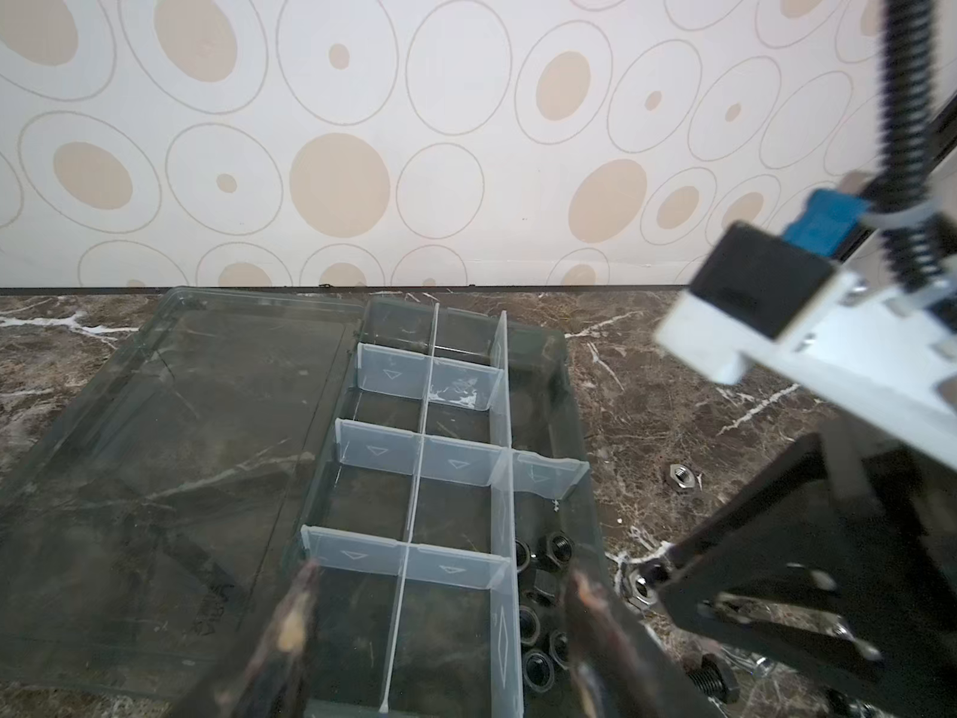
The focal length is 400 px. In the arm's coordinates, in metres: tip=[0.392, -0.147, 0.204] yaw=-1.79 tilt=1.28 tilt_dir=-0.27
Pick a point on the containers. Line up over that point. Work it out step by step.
Containers: pixel (449, 510)
Where the gripper would land: (390, 700)
Gap right in the picture ≈ 0.039 m
Gap up in the picture ≈ 0.115 m
Picture right, in the arm's axes = (cos(yaw), sin(yaw)) = (cos(-1.79), sin(-1.79)) = (-0.217, -0.976)
Picture up, in the arm's axes = (-sin(yaw), cos(yaw)) = (0.976, -0.217)
Move = gap right × picture right + gap up × picture up = 0.039 × (-0.217, -0.976) + 0.115 × (0.976, -0.217) = (0.104, -0.063) m
Target = tip + move = (0.392, -0.147) + (0.104, -0.063) = (0.496, -0.210) m
Distance to move = √(0.104² + (-0.063)²) = 0.122 m
Lined up already (within 0.02 m)? 0.122 ≥ 0.02, so no
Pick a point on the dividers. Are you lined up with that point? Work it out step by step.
Dividers: pixel (389, 375)
Where the gripper would land: (390, 700)
Gap right in the picture ≈ -0.020 m
Gap up in the picture ≈ 0.213 m
Picture right, in the arm's axes = (cos(yaw), sin(yaw)) = (cos(-1.79), sin(-1.79)) = (-0.217, -0.976)
Picture up, in the arm's axes = (-sin(yaw), cos(yaw)) = (0.976, -0.217)
Move = gap right × picture right + gap up × picture up = -0.020 × (-0.217, -0.976) + 0.213 × (0.976, -0.217) = (0.212, -0.027) m
Target = tip + move = (0.392, -0.147) + (0.212, -0.027) = (0.604, -0.174) m
Distance to move = √(0.212² + (-0.027)²) = 0.214 m
Lined up (within 0.02 m)? 0.214 ≥ 0.02, so no
